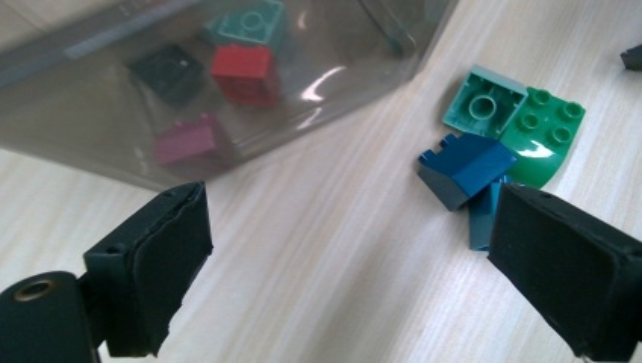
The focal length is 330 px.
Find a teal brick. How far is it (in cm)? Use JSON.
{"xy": [491, 96], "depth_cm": 18.2}
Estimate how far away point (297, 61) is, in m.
0.14
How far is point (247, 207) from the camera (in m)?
0.20
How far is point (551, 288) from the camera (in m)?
0.07
